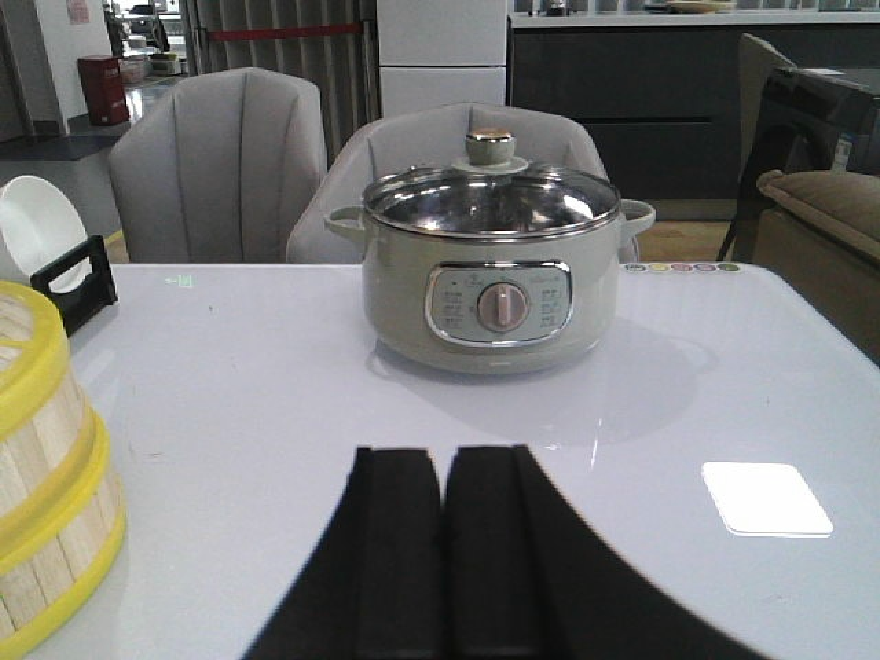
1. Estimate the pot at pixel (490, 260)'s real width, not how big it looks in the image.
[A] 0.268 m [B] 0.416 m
A
